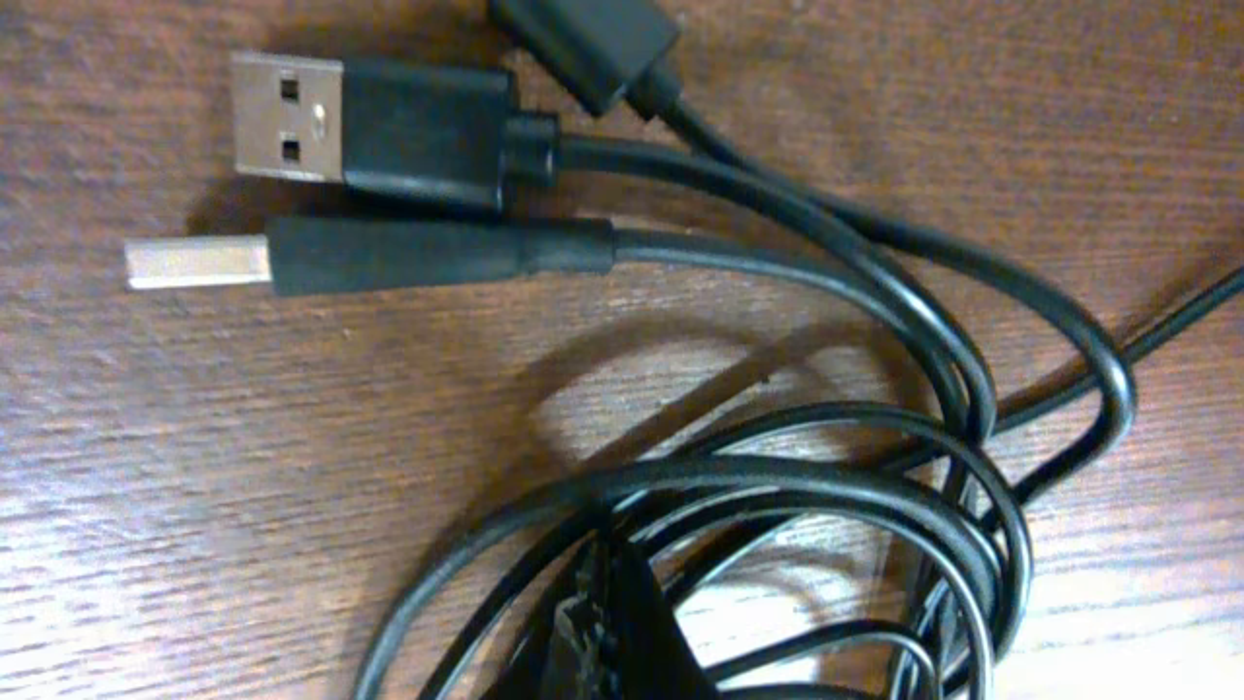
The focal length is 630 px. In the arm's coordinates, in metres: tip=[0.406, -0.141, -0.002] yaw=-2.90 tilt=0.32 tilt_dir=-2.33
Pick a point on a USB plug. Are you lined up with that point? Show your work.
USB plug: at (416, 133)
Spot straight below the gripper: (607, 550)
Gap right in the image ~ -0.024 m
Gap up in the image ~ 0.062 m
Image right, in the arm's axes = (cos(yaw), sin(yaw)) = (cos(-2.90), sin(-2.90)) = (-0.971, -0.239)
Image up, in the arm's axes = (-sin(yaw), cos(yaw)) = (0.239, -0.971)
Move = gap right * image right + gap up * image up = -0.024 * (-0.971, -0.239) + 0.062 * (0.239, -0.971) = (0.038, -0.054) m
New position = tip + move = (0.406, -0.141) + (0.038, -0.054) = (0.444, -0.195) m
Length of the move = sqrt(0.038**2 + (-0.054)**2) = 0.066 m
Lined up (within 0.02 m)? 0.066 >= 0.02, so no
